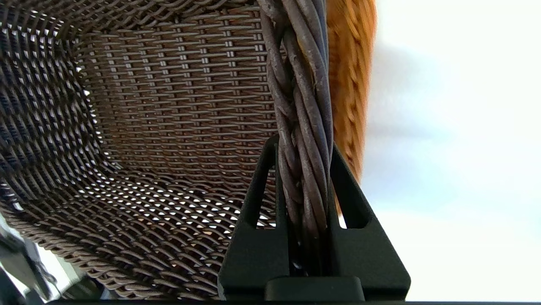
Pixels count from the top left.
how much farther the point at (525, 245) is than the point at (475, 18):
3.6 cm
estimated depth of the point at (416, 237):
31.4 cm
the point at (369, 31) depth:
20.6 cm
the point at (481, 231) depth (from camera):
28.1 cm
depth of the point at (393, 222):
32.1 cm
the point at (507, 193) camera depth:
26.0 cm
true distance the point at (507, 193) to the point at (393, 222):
11.1 cm
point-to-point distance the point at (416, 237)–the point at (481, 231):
6.2 cm
